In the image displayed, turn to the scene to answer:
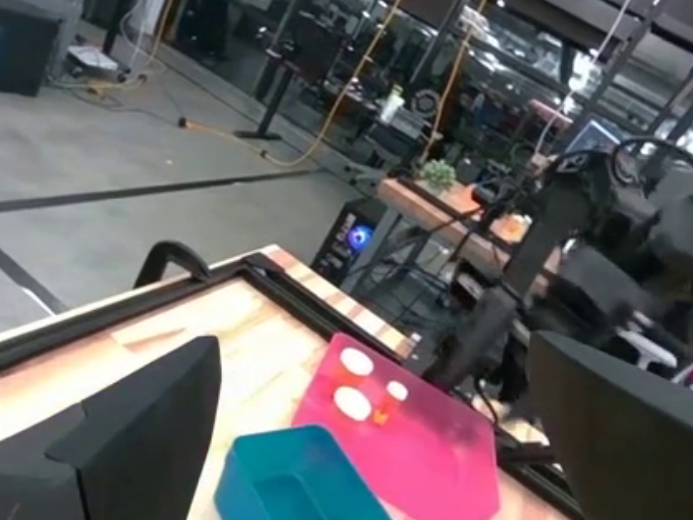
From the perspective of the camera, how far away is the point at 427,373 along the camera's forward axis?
81.4 cm

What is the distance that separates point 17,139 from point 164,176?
82.0cm

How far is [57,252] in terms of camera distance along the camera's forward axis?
6.937 feet

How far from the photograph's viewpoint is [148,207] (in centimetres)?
281.0

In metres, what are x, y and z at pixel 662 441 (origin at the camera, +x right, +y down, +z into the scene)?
(0.040, 0.023, 0.070)

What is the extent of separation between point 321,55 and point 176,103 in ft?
4.70

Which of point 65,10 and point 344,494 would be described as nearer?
point 344,494

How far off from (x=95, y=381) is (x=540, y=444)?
624mm

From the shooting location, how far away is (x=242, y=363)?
70.5cm

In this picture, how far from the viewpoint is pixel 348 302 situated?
1.01 metres

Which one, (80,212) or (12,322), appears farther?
(80,212)

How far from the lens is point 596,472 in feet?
0.28

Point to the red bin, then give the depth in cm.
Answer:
[440,447], 69.6 cm

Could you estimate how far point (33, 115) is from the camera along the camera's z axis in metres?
3.07

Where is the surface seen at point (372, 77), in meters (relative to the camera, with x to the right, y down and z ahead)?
(0.205, -1.455, 4.282)

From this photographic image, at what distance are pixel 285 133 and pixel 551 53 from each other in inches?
96.70

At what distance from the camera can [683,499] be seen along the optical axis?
0.219 ft

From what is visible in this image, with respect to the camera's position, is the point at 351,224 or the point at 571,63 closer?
the point at 351,224
